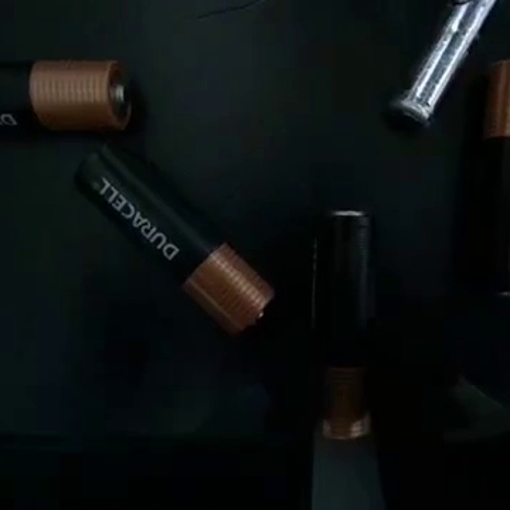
1. Suppose wrapping paper unrolled sideways across the frame reached the dark battery located at (123, 184) first and the silver battery located at (420, 104) second. Which edge, right or left, did it start at?
Left
2. If you cropped rows off the top of the photo one at a time, which of the silver battery located at (420, 104) or the dark battery located at (123, 184) would disappear first?
The silver battery
3. Suppose the picture is mirrored top-to-bottom. Is the dark battery located at (123, 184) then to the right or left of the silver battery located at (420, 104)?
Left
